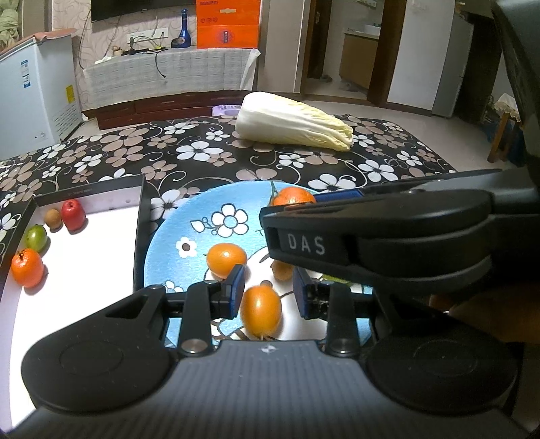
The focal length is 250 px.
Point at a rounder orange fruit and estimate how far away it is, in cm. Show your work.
Pixel: (226, 259)
Edges: (209, 269), (240, 247)
Apparent size = sqrt((240 - 209)**2 + (269 - 247)**2) = 38 px
Actual size ~ 3.2 cm
Depth = focal length * actual size / apparent size = 250 * 3.2 / 38 = 21.1 cm
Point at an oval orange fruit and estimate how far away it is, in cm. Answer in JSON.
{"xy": [260, 312], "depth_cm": 16.0}
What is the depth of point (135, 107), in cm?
149.6
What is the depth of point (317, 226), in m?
0.077
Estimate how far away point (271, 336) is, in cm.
17.8
